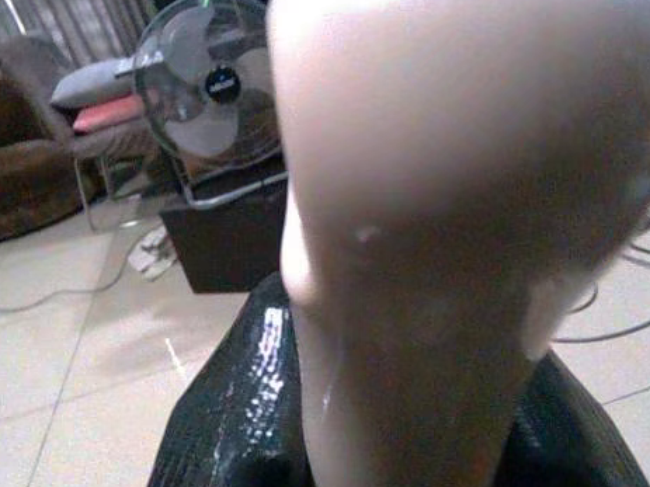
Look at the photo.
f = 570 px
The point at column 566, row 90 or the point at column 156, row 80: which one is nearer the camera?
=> The point at column 566, row 90, by the look of it.
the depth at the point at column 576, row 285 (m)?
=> Depth: 0.072 m.
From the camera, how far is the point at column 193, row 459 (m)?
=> It's about 0.061 m away.
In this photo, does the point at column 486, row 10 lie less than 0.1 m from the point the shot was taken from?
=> yes
